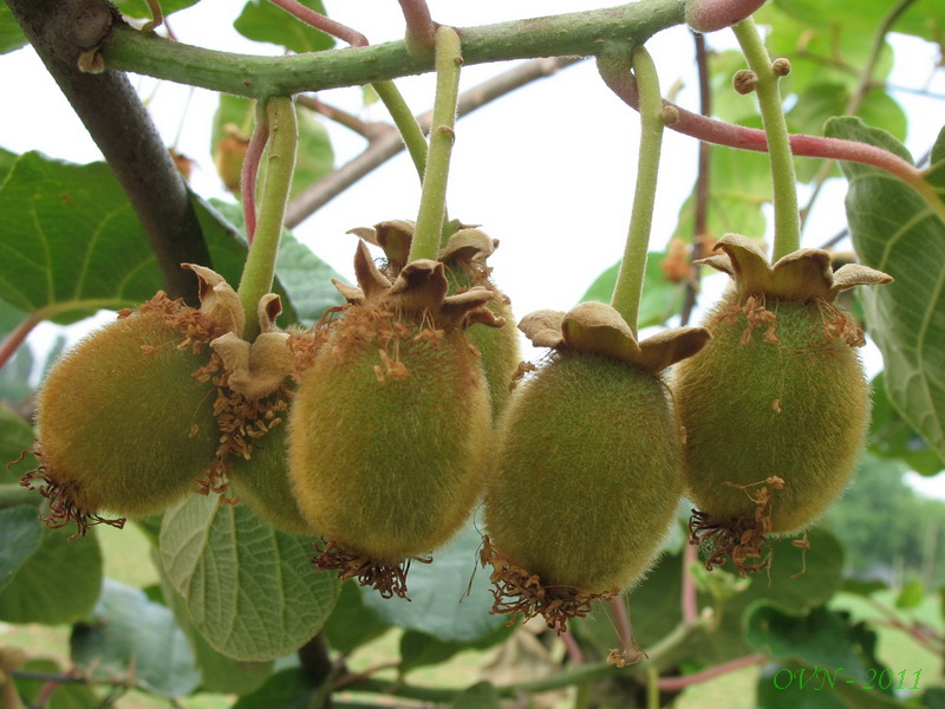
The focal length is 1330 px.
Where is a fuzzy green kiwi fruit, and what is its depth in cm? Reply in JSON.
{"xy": [390, 427], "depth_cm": 19.6}
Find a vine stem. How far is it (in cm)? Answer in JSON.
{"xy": [643, 180], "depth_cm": 21.8}
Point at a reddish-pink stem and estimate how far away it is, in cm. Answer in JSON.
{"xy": [761, 142], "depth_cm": 23.9}
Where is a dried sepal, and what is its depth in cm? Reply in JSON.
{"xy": [788, 272], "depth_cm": 22.1}
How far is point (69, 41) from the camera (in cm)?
23.1
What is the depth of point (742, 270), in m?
0.225
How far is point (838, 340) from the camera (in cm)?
21.7
